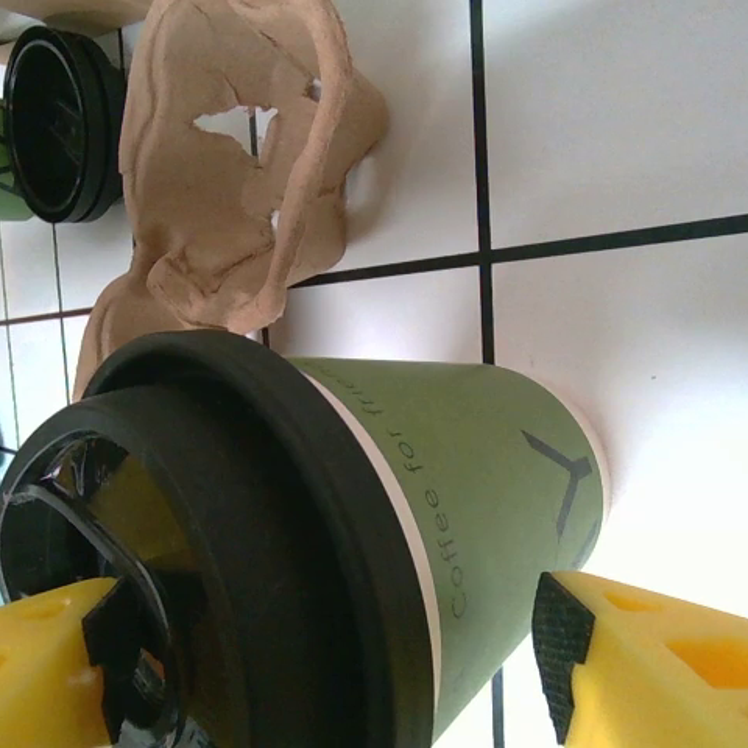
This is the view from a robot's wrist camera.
Measured at the fingertips, my distance to the black lid at pixel (267, 538) is one inch.
The side of the gripper that the brown cardboard cup carrier at pixel (212, 265) is on is the left.
